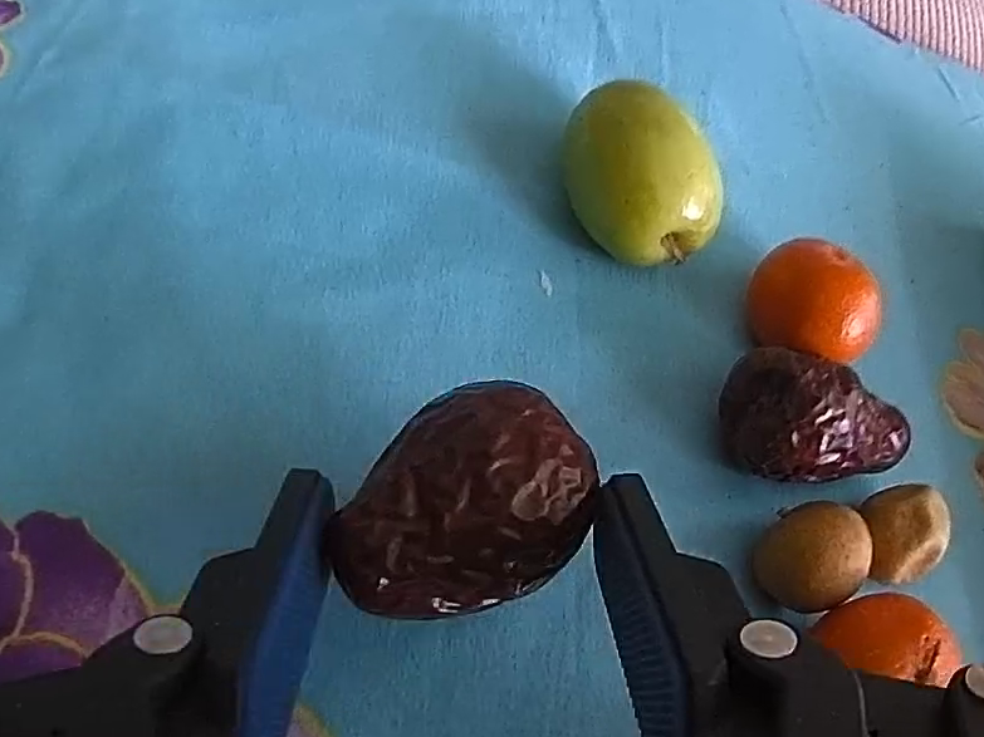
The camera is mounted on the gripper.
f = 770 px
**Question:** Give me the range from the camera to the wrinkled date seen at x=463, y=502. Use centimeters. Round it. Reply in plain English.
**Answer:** The wrinkled date seen at x=463, y=502 is at a depth of 11 centimeters.

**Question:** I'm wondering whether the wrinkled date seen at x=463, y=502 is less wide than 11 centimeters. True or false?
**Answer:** True.

